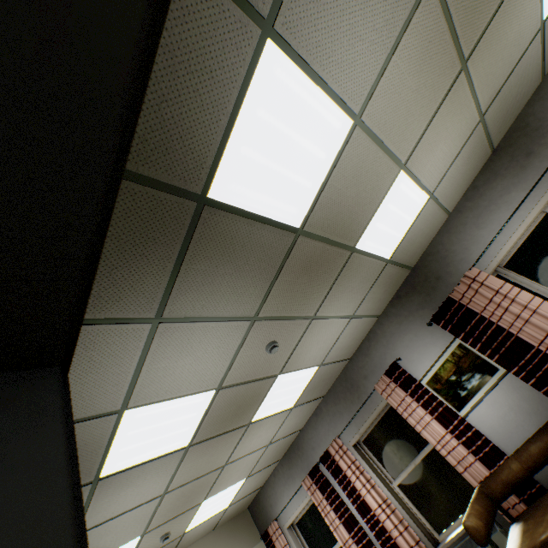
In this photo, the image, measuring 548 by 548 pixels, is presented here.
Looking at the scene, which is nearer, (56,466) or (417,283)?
(56,466)

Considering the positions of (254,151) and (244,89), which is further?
(254,151)

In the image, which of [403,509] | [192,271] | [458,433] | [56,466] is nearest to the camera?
[56,466]

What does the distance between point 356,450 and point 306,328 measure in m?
3.05

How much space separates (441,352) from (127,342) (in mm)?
4316

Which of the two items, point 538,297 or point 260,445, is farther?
point 260,445

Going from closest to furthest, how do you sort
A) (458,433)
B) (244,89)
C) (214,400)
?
(244,89)
(214,400)
(458,433)

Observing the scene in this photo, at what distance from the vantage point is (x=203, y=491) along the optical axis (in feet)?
14.9

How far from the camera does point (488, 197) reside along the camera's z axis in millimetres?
3996

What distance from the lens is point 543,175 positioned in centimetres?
352

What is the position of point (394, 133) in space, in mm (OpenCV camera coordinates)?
(1117, -1308, 2545)

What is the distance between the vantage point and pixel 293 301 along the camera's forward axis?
10.1 feet

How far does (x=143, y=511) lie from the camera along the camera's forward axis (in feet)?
12.0

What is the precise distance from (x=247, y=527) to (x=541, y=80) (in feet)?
32.5

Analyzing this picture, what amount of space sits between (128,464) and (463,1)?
206 inches

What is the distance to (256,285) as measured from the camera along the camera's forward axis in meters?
2.56

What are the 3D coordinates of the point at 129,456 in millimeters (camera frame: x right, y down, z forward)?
(-1496, 1896, 2842)

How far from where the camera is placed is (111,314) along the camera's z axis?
1866mm

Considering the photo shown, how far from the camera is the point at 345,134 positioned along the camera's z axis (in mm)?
2211

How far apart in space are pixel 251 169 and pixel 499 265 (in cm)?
403

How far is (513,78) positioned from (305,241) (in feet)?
10.8

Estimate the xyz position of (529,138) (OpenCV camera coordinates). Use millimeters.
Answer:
(3491, -1854, 3742)

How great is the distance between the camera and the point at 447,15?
2.19 m
